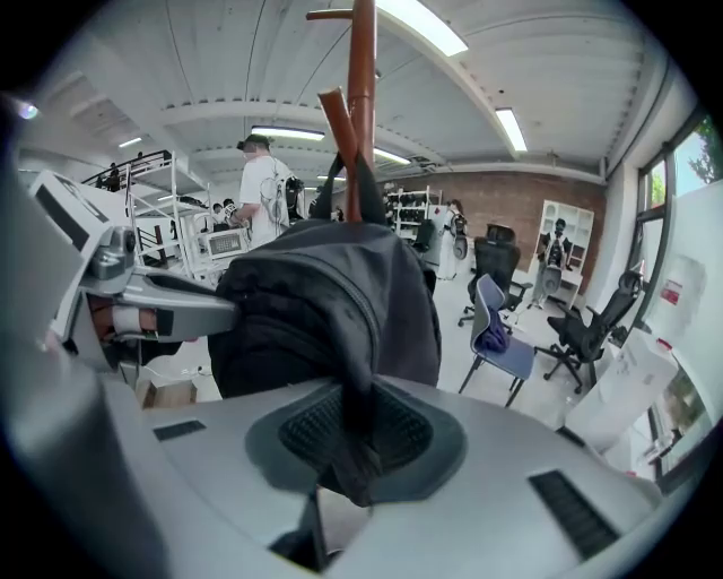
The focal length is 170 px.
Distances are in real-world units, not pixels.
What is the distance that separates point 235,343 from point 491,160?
5024mm

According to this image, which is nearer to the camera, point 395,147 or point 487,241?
point 487,241

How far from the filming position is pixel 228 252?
1.541 m

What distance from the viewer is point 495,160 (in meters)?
2.705

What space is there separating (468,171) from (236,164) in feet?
20.031

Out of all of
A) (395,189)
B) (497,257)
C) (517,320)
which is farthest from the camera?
(395,189)

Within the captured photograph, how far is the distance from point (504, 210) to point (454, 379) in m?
3.965

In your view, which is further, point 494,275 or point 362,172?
point 494,275

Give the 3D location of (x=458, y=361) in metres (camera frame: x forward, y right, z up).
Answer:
(1.427, 0.898, -0.679)

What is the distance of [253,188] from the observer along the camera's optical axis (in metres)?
1.004

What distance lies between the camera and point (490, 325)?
3.058ft

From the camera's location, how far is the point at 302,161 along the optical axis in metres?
3.849

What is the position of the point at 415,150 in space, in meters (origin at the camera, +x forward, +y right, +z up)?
(3.158, 1.176, 3.160)

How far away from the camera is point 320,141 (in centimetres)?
300.9

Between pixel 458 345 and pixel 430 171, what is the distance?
4.659m

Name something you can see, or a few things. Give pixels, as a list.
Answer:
- backpack (329, 304)

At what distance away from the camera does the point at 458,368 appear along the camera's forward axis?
1.353 metres

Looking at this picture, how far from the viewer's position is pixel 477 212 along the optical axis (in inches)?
139.88
